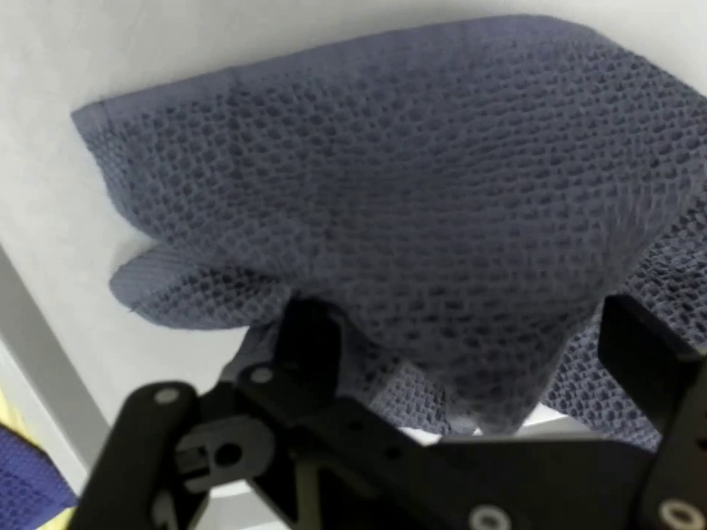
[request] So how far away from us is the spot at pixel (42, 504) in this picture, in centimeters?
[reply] 25.7cm
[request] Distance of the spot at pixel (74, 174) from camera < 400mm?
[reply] Yes
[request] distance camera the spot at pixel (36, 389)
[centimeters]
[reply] 21.6cm
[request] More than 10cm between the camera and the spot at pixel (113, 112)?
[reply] Yes
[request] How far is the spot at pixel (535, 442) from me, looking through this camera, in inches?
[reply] 3.6in
